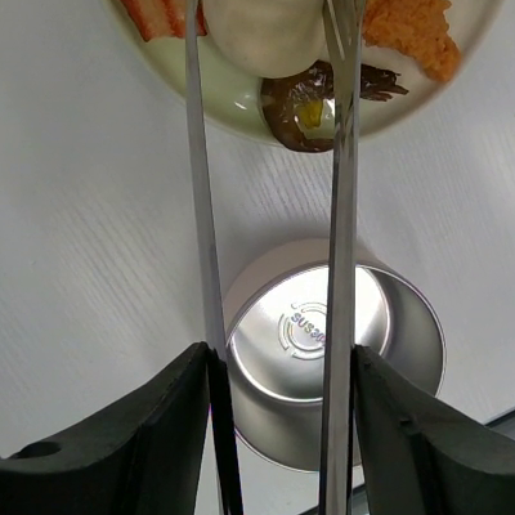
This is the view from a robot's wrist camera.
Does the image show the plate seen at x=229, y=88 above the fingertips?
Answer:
Yes.
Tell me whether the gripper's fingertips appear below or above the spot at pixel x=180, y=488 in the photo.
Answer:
Above.
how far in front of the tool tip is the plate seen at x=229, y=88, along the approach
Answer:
0.160 meters.
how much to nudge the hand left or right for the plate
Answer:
0.030 meters left.
